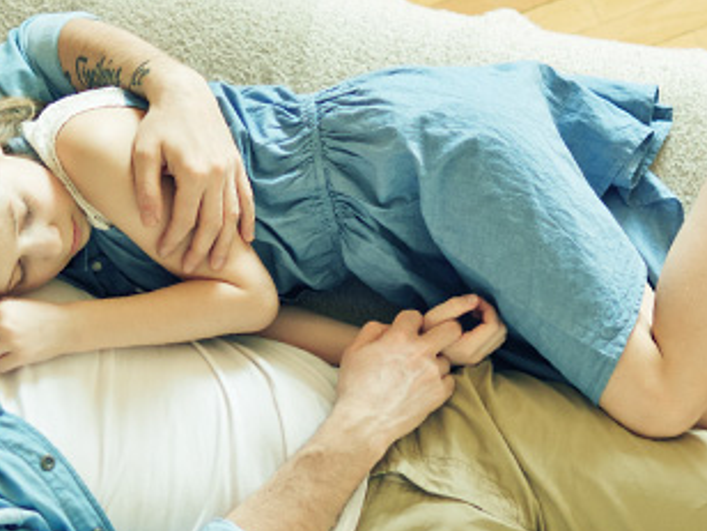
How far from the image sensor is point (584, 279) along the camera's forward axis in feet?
4.33

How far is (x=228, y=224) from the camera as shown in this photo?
54.3 inches

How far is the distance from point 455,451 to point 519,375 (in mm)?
134

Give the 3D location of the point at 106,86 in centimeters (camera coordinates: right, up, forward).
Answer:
(-28, 20, 150)

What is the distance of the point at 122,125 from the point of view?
4.61ft

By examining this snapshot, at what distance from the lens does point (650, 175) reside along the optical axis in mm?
1536

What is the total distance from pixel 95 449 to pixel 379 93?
0.49 metres

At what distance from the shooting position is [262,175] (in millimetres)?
1465

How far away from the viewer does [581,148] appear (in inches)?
59.3

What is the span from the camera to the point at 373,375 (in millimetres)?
1385

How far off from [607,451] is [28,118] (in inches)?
29.2

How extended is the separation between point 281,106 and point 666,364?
1.76 ft

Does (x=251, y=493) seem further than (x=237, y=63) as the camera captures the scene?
No

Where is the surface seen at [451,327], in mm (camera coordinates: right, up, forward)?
(109, -69, 1413)

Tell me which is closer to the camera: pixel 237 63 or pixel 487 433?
pixel 487 433

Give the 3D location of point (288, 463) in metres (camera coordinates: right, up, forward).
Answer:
(-0.07, -0.21, 1.35)

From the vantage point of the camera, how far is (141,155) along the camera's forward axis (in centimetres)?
134

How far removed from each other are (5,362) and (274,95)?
0.43 m

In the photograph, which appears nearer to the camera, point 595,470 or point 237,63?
point 595,470

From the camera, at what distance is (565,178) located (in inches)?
53.5

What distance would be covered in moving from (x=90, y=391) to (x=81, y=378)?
0.06ft
